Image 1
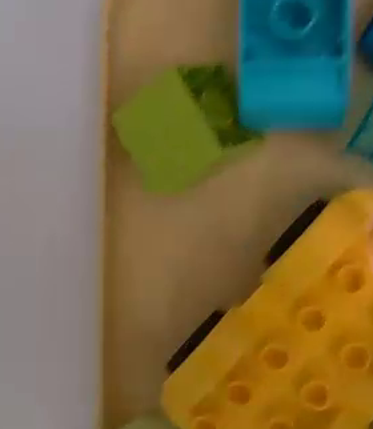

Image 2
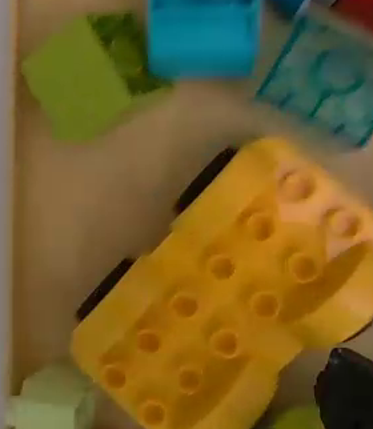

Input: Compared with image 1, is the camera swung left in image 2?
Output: no
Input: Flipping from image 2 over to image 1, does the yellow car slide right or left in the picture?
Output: right
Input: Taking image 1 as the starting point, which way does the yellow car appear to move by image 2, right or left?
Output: left
